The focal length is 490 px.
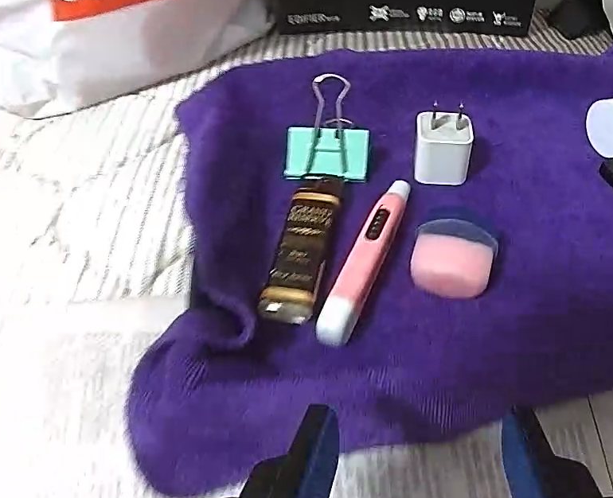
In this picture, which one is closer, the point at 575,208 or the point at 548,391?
the point at 548,391

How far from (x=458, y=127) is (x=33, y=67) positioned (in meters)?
0.306

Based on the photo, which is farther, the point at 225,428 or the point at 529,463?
the point at 225,428

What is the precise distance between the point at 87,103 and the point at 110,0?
0.322 feet

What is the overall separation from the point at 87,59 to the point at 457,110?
255 millimetres

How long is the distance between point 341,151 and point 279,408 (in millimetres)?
141

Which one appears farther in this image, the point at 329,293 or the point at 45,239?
the point at 45,239

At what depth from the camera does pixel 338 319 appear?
0.183 metres

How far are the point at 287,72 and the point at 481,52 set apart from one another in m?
0.118

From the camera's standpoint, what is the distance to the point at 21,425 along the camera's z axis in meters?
0.186

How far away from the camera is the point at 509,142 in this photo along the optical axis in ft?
0.859

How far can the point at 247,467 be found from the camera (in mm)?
161

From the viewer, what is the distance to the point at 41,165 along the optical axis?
0.312 m

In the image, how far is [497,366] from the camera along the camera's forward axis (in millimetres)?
147

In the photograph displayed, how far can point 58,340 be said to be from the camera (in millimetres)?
212

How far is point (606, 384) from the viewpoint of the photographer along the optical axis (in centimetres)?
15.7

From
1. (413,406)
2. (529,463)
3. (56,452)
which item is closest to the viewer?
(529,463)

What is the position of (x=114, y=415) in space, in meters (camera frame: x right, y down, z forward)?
(-0.084, 0.066, 0.187)

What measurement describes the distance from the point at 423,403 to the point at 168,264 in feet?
0.479

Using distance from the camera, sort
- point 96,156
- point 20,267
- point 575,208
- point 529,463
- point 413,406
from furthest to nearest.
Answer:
point 96,156 > point 20,267 > point 575,208 > point 413,406 > point 529,463

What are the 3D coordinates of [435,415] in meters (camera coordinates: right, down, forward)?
(0.042, 0.056, 0.153)

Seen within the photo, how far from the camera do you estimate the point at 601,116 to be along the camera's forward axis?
241 millimetres

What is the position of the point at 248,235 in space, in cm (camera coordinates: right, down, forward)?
(-2.7, -0.6, 22.3)
